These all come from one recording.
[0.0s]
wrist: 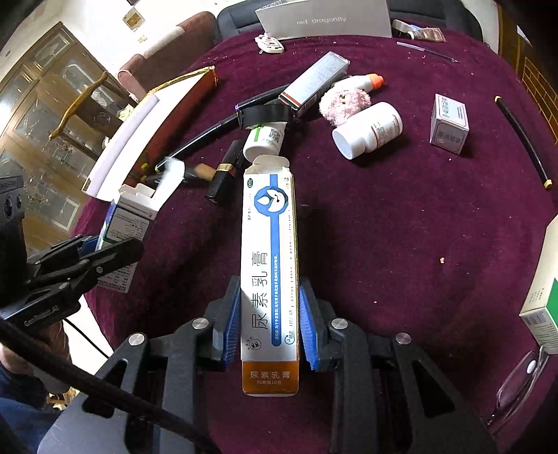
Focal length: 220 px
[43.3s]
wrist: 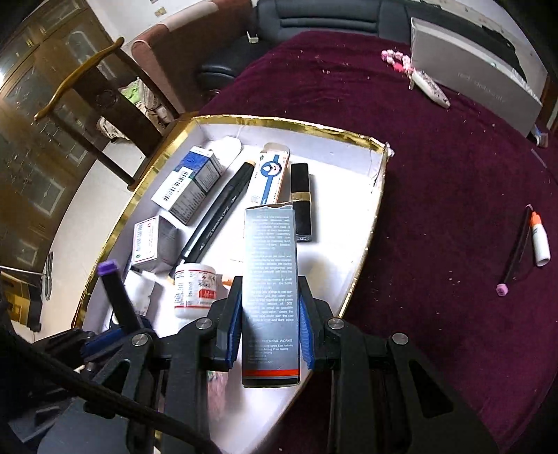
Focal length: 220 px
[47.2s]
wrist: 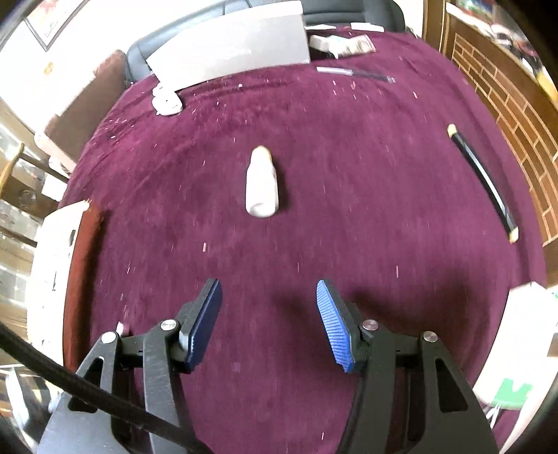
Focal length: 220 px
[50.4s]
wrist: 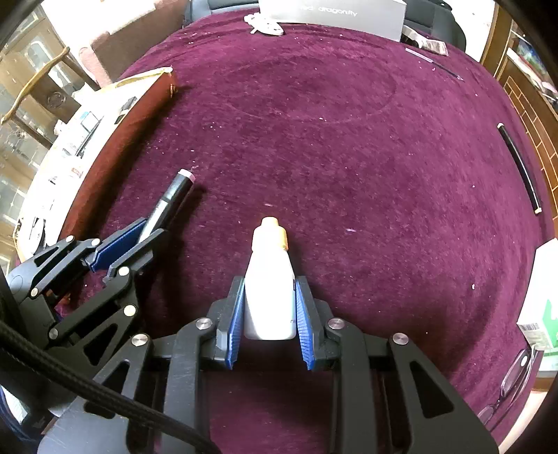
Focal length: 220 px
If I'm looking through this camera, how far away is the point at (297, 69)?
0.22 m
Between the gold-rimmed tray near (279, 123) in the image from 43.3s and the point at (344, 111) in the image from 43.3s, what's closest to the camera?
the gold-rimmed tray near (279, 123) in the image from 43.3s
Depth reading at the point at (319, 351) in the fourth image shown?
0.07 m
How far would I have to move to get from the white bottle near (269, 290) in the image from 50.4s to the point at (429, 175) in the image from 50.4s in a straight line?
0.17 m
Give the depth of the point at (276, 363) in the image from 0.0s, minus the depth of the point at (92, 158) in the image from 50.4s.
-0.10 m
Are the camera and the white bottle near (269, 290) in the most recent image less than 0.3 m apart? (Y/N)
Y
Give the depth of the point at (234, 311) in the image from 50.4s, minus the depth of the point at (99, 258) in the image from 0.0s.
-0.03 m
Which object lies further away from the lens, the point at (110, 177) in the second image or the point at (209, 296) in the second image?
the point at (110, 177) in the second image
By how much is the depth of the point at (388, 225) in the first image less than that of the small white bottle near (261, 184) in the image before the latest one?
0.03 m
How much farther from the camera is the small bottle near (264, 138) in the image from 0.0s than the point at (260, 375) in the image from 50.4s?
0.07 m
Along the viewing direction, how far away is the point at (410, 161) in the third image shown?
0.18 m
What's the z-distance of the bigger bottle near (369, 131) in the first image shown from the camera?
0.15 m
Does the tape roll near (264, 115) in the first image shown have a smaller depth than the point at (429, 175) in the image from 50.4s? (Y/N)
N
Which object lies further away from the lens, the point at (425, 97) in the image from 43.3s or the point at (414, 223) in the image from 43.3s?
the point at (425, 97) in the image from 43.3s
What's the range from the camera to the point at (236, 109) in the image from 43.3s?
0.28 m
